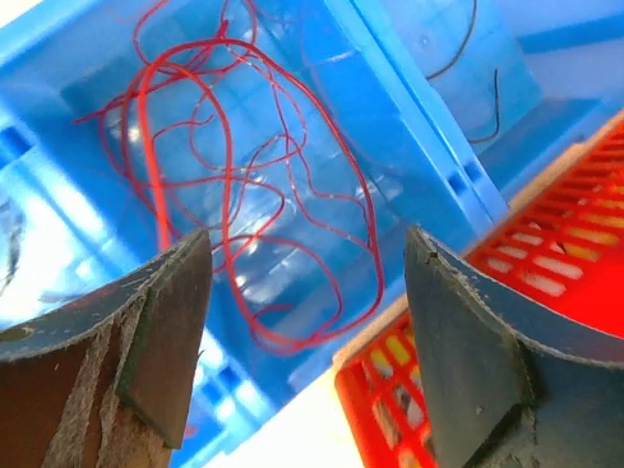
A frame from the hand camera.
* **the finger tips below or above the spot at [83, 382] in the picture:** above
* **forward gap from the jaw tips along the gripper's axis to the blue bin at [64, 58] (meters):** 0.110
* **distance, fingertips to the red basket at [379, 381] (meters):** 0.200
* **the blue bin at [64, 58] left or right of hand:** left
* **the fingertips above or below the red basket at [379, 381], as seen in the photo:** above
